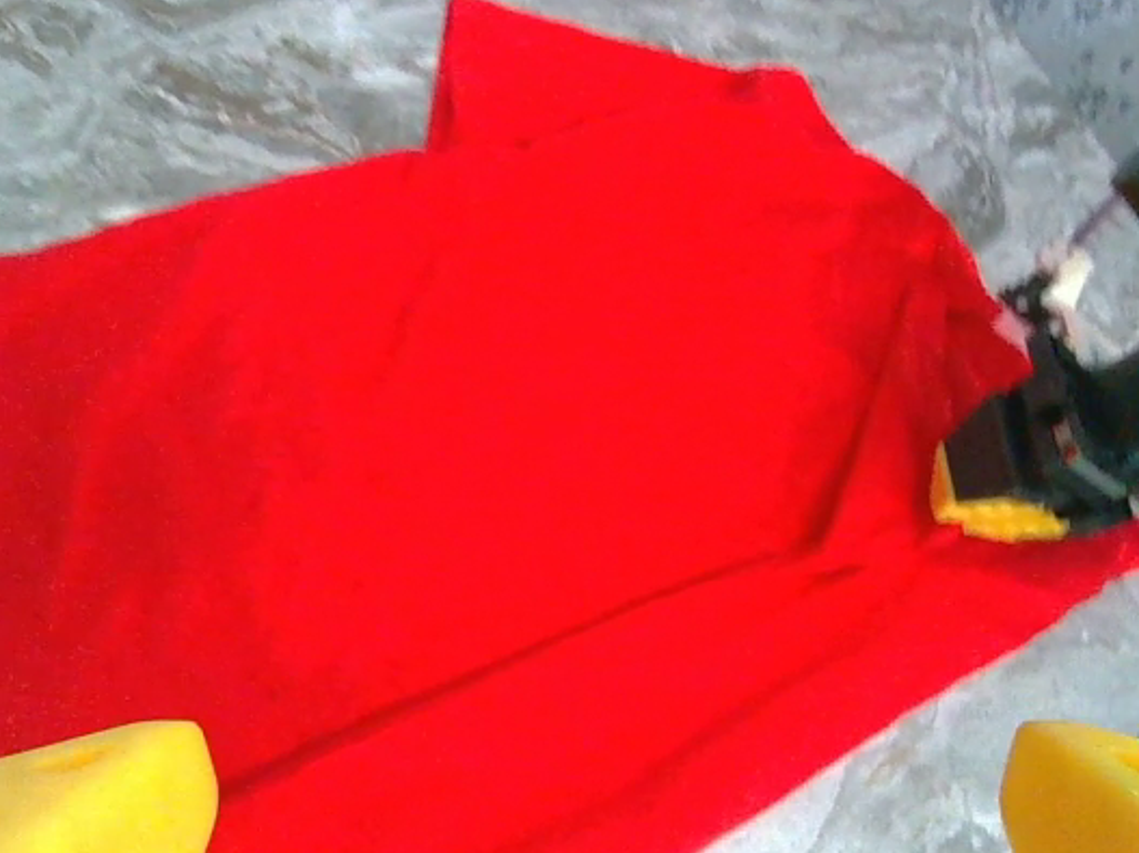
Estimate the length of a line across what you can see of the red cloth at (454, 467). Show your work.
True size ≈ 54.0 cm
Edge pixels: (20, 749), (900, 179)
Size in pixels = √((900 - 20)² + (749 - 179)²) = 1048 px
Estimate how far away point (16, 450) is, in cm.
33.2
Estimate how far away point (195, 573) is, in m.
0.33
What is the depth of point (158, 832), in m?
0.09
